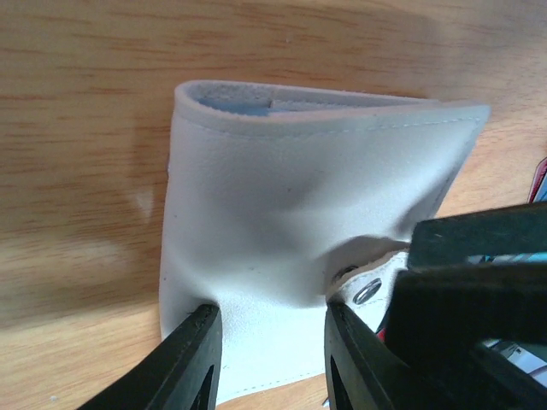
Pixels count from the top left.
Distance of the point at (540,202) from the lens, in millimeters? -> 78 millimeters.
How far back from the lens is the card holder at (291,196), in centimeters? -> Around 7.0 centimeters.
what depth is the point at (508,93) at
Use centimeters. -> 11.4 centimeters.
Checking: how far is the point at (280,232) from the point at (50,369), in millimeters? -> About 73 millimeters.
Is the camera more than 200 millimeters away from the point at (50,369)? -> No
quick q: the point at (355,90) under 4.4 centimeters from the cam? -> No
